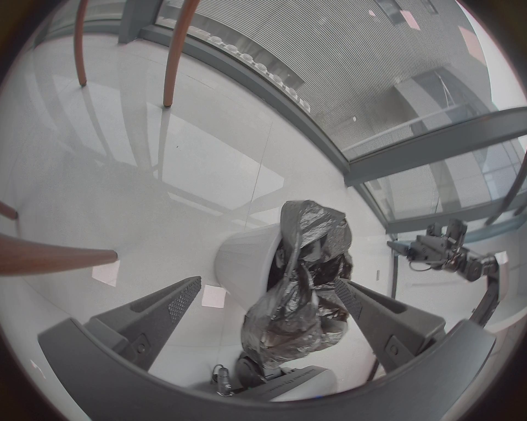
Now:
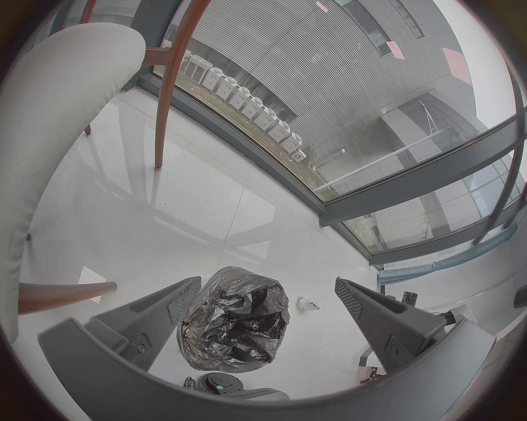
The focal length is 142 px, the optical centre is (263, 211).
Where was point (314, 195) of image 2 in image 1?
[340, 152]
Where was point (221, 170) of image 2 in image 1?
[243, 114]
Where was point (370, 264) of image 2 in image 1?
[386, 232]
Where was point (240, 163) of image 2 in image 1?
[261, 110]
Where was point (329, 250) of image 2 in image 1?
[353, 213]
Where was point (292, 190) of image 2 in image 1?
[316, 145]
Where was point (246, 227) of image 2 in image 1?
[276, 178]
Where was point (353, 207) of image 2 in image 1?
[382, 166]
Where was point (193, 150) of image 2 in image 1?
[209, 92]
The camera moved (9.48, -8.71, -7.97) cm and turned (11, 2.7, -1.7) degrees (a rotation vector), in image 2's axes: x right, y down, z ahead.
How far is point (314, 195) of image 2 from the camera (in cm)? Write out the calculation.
Match in image 1: (340, 152)
Lens distortion: too large to triangulate
Depth by eye ≈ 97.5 cm
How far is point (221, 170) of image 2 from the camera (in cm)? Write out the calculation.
Match in image 1: (243, 114)
Lens distortion: too large to triangulate
Depth by eye ≈ 60.2 cm
